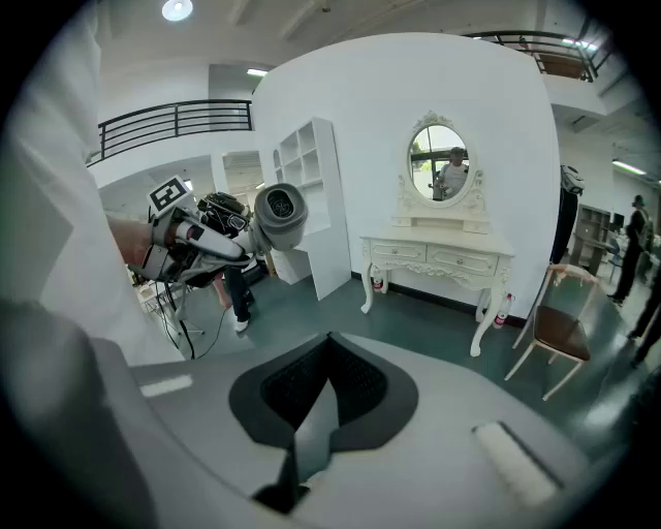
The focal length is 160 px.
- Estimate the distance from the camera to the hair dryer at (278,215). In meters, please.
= 0.19
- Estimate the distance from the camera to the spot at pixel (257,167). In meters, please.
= 3.16
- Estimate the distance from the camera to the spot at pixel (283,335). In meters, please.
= 1.30
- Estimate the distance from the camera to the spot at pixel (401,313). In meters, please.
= 1.34
